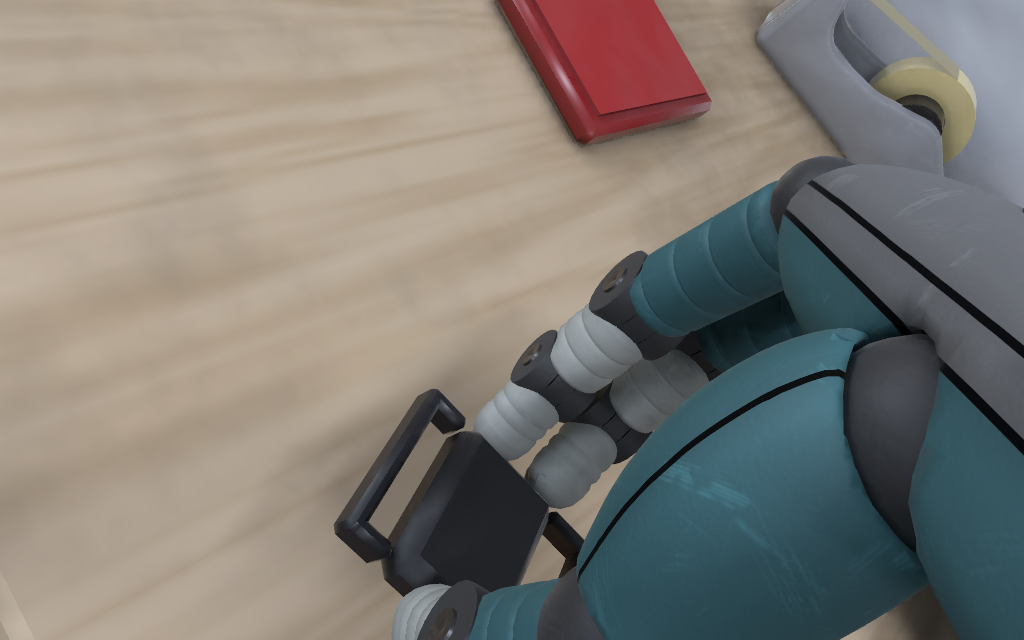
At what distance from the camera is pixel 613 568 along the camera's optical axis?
0.285ft

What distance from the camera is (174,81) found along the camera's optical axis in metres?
0.253

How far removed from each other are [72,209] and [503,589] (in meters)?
0.160

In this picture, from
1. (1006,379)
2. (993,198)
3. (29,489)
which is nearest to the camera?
(1006,379)

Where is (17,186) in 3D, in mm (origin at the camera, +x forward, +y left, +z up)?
(212, 116, 31)

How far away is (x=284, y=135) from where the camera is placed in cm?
27.1

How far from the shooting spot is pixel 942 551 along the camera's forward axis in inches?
2.56

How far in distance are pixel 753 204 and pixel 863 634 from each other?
296 mm

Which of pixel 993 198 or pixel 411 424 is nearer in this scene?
pixel 993 198

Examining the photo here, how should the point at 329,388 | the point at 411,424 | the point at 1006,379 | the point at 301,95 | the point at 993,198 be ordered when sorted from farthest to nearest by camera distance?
the point at 301,95
the point at 329,388
the point at 411,424
the point at 993,198
the point at 1006,379

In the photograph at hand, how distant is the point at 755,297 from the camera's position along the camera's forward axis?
130 millimetres

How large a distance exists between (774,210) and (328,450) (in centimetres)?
15.1

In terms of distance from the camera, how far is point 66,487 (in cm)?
19.2

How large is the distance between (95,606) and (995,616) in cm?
17.7

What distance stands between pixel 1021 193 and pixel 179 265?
61.9 cm

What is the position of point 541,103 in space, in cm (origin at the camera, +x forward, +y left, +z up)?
(36.6, -1.2, 8.8)

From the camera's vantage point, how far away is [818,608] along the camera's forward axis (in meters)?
0.077

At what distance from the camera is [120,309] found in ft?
0.708

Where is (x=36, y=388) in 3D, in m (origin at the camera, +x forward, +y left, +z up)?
(0.196, 0.103, -0.015)

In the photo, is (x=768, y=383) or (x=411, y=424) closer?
(x=768, y=383)

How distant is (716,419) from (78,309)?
0.175 m

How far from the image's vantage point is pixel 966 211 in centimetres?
8.6
